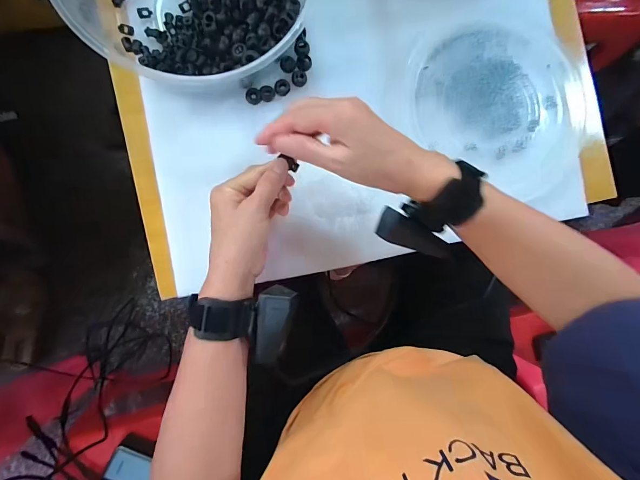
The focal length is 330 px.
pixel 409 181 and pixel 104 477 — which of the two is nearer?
pixel 409 181

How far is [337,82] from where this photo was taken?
407 millimetres

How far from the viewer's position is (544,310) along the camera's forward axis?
1.036 ft

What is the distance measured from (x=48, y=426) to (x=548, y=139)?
98.0 centimetres

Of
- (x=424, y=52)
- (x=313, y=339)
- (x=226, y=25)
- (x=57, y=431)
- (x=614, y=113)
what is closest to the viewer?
(x=226, y=25)

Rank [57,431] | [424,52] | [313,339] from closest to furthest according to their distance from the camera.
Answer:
[424,52] < [313,339] < [57,431]

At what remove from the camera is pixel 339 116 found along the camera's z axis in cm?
27.5

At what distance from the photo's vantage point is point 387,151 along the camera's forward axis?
0.901 ft

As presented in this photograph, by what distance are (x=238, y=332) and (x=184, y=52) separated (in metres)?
0.31

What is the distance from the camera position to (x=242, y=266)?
0.31m

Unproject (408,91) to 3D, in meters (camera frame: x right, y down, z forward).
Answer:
(0.110, -0.185, 0.414)

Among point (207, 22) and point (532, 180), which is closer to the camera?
point (207, 22)

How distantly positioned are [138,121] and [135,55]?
71mm

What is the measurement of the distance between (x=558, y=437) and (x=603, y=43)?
2.486ft

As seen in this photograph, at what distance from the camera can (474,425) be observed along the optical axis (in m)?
0.26

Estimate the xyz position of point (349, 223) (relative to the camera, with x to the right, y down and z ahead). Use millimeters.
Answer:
(37, -21, 414)

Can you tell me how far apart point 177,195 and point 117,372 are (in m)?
0.74

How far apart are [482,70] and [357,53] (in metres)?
0.17

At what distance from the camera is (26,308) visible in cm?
90.5

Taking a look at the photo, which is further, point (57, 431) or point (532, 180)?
point (57, 431)

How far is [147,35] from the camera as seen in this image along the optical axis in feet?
1.25

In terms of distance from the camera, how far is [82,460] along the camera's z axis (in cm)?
59.8

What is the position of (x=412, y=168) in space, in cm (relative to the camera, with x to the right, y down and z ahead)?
(7.7, -6.0, 27.9)
